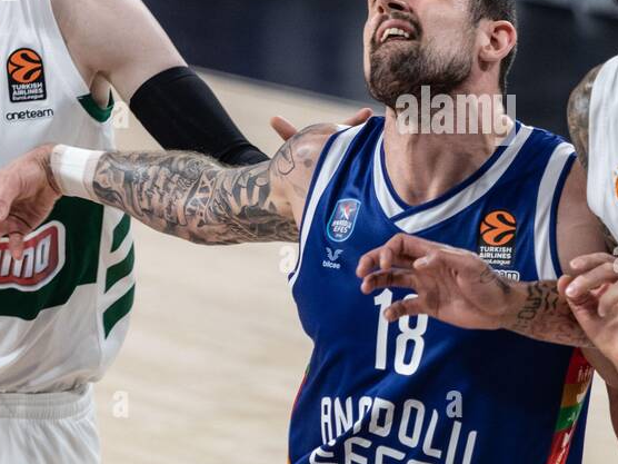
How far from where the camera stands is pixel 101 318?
444cm

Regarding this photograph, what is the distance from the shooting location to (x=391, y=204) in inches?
150

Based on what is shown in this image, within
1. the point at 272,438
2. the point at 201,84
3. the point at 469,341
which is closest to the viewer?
the point at 469,341

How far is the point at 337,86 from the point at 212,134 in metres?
6.61

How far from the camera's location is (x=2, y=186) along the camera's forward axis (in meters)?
4.00

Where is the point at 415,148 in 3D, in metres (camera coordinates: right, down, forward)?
(0.19, -0.15, 3.82)

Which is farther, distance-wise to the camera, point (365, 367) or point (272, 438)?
point (272, 438)

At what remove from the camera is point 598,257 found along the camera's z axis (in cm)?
350

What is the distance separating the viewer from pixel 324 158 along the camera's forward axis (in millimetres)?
3958

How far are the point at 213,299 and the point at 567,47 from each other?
452 centimetres

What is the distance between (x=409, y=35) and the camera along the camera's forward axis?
12.3 ft

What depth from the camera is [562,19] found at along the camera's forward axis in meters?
12.5

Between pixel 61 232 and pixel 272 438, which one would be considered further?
pixel 272 438

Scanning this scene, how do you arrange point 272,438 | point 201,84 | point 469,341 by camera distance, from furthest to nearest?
point 272,438 → point 201,84 → point 469,341

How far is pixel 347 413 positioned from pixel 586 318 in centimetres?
52

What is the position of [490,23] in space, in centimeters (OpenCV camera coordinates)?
(32, -37, 379)

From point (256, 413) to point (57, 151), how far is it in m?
2.67

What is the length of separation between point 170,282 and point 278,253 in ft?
1.80

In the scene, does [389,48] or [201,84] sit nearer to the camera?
[389,48]

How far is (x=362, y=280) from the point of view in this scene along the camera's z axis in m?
3.55

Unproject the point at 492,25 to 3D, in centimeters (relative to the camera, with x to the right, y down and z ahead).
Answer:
(33, -37, 379)

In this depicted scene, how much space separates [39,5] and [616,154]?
1.29 meters

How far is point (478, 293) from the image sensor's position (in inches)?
136
